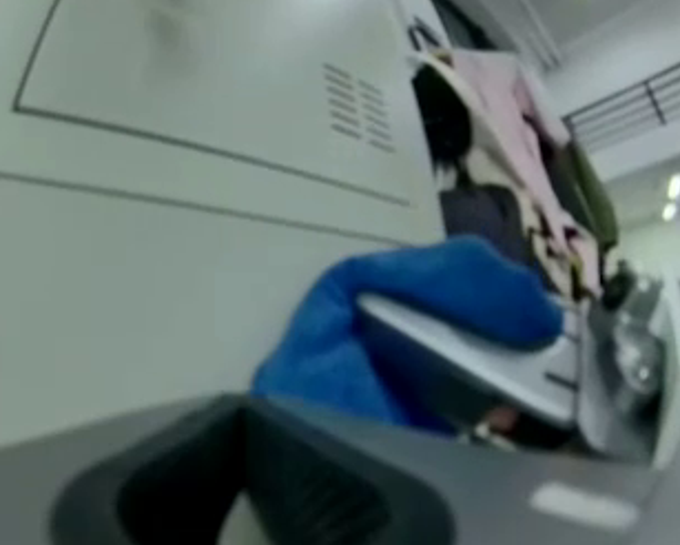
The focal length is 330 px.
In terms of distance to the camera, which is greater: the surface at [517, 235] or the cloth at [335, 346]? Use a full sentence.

Between the cloth at [335, 346] and the surface at [517, 235], the one that lies farther from the camera is the surface at [517, 235].

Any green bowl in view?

No.

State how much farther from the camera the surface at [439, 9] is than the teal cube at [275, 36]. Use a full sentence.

I don't see the teal cube anywhere in the frame.

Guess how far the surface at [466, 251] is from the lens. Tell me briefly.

The surface at [466, 251] appears at a camera distance of 150mm.

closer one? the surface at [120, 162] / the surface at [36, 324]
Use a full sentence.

Checking the surface at [120, 162] against the surface at [36, 324], the one with less depth is the surface at [36, 324].

